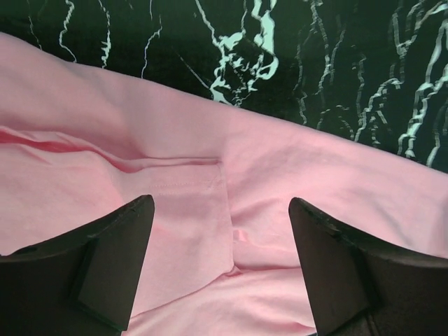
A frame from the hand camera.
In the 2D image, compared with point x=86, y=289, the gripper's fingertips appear higher.
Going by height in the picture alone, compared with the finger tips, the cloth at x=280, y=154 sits higher.
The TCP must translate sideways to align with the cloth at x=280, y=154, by 2 inches right.
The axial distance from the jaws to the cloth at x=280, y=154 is 3 inches.
